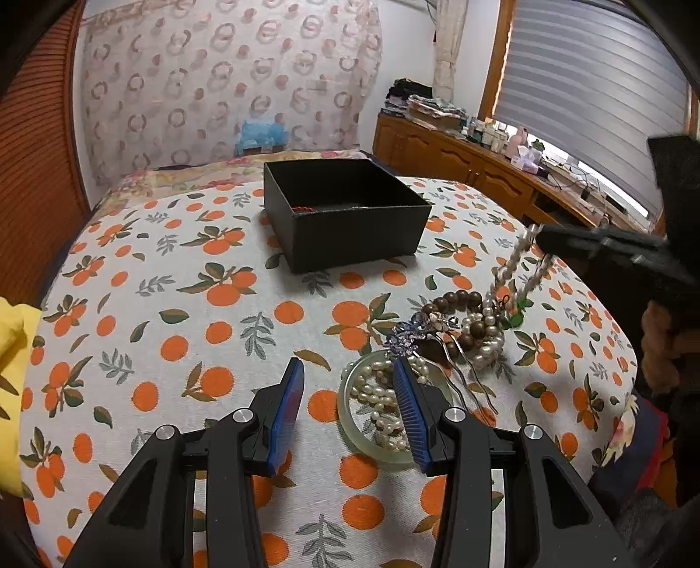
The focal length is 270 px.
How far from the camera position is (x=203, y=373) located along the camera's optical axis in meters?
0.146

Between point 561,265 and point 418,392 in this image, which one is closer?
point 418,392

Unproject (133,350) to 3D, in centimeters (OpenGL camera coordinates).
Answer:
(-15.3, -3.8, -14.2)

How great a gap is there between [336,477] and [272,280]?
15.3 cm

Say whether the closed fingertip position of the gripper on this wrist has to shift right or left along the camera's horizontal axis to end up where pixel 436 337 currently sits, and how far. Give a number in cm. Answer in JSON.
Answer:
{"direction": "right", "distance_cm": 5.9}

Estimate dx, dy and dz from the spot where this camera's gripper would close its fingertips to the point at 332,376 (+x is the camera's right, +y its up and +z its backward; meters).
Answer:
(-0.010, -0.014, -0.030)

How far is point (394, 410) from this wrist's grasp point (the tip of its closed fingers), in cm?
4.5

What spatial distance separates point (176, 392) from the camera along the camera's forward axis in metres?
0.132

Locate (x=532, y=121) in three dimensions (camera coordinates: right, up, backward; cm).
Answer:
(122.6, 118.3, -120.2)

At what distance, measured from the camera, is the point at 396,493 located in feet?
0.373

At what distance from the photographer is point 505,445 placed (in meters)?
0.066

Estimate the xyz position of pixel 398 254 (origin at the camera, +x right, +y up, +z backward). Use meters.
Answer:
(0.048, 0.041, -0.257)

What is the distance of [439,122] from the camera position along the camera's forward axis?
4.791 ft

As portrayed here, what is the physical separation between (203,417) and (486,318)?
7.91 inches

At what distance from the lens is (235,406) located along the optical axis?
136 millimetres

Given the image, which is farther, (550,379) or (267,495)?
(550,379)

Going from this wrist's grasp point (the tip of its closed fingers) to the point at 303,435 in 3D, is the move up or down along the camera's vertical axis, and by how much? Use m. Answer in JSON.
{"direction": "down", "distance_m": 0.040}

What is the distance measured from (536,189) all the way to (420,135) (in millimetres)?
956

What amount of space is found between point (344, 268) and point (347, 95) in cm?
213.4

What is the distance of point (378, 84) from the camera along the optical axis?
1.721 meters

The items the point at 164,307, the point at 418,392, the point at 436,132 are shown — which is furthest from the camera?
the point at 436,132

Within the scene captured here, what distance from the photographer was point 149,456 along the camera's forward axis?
0.051 meters

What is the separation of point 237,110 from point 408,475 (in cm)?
217.3

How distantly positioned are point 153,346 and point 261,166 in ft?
4.071

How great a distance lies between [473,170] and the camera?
1325mm

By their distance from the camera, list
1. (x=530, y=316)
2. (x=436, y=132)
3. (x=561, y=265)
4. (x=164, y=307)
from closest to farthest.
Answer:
(x=164, y=307)
(x=530, y=316)
(x=561, y=265)
(x=436, y=132)
